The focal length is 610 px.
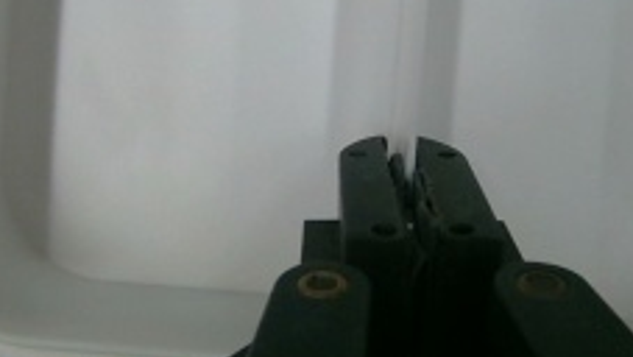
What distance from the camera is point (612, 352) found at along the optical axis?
6.1 cm

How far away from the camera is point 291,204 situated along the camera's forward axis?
0.638ft

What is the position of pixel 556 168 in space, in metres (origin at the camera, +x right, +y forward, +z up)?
(0.076, 0.189, 0.003)

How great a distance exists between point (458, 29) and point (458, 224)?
0.400ft

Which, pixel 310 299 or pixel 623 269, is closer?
pixel 310 299

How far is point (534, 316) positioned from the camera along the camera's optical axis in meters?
0.067

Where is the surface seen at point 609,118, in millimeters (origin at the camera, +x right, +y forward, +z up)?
(92, 187, 19)

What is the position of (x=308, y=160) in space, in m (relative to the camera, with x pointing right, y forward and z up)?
(-0.003, 0.193, 0.006)

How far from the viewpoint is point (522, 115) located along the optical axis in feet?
0.618

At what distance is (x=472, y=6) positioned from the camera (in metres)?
0.187

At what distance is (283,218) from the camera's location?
19.5 cm

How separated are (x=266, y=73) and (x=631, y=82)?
0.115 metres

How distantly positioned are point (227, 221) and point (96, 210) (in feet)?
0.142

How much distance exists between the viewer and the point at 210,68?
195 millimetres

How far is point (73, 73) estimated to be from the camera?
198 mm

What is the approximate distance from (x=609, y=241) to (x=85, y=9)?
0.604ft

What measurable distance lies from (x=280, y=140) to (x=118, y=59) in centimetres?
5.9

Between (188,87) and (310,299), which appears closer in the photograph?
(310,299)

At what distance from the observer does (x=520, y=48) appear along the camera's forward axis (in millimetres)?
187

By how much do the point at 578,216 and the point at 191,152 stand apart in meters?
0.125
